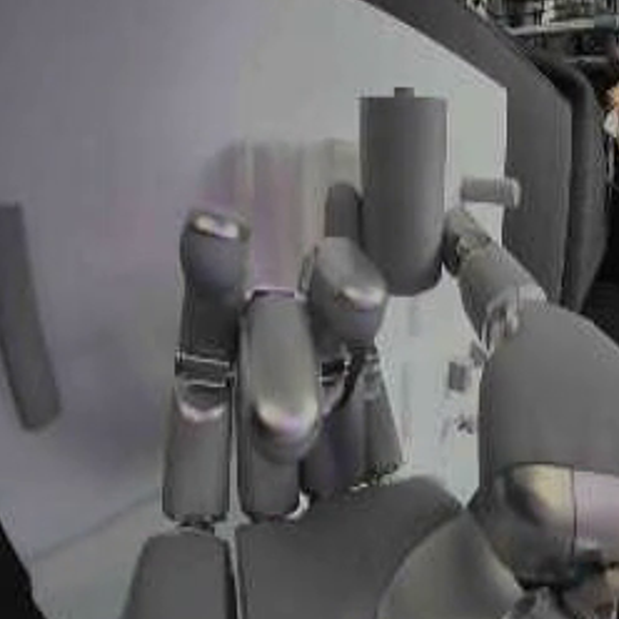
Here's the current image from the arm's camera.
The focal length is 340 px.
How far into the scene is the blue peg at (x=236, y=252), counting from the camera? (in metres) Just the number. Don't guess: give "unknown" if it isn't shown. unknown
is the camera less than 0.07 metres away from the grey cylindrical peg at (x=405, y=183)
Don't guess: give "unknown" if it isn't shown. no
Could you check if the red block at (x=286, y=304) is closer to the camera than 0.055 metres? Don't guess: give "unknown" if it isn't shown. unknown
